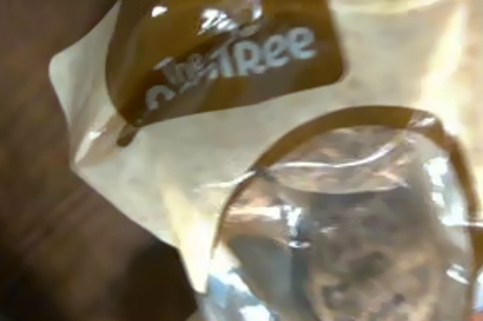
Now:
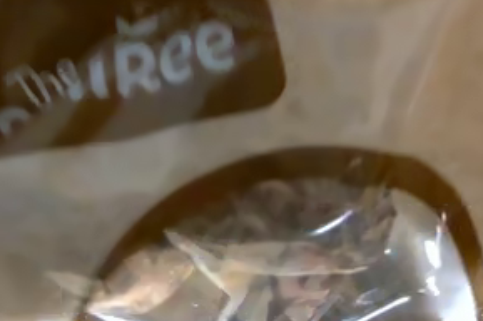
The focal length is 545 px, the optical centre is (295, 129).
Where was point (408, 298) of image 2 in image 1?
[421, 208]
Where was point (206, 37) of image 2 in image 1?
[295, 37]
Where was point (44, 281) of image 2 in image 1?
[204, 196]
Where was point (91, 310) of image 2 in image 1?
[227, 215]
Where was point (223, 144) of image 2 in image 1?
[313, 107]
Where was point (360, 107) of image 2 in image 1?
[397, 81]
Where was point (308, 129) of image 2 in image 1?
[365, 96]
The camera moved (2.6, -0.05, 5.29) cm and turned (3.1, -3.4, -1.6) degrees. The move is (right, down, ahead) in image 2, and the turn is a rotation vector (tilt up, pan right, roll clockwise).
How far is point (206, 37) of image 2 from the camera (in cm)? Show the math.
Same point in image 1: (295, 37)
Lens distortion: small
Without the rotation = (295, 37) rotated by (-3.1, 3.4, 1.6) degrees = (329, 67)
Shift in x = 329 - 206 = 123 px
Pixels from centre = 329 - 295 = 34 px
Depth = (focal length · move right - pixels from centre · move ahead) / shift = (545 · 2.6 - 34 · 5.29) / 123 = (1417 - 179.86) / 123 = 1237.14 / 123 = 10.1 cm
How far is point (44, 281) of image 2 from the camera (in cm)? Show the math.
Same point in image 1: (204, 196)
Lens distortion: small
Without the rotation = (204, 196) rotated by (-3.1, 3.4, 1.6) degrees = (234, 223)
Shift in x = 234 - 44 = 190 px
Pixels from centre = 234 - 295 = -61 px
Depth = (focal length · move right - pixels from centre · move ahead) / shift = (545 · 2.6 - (-61) · 5.29) / 190 = (1417 - (-322.69)) / 190 = 1739.69 / 190 = 9.2 cm
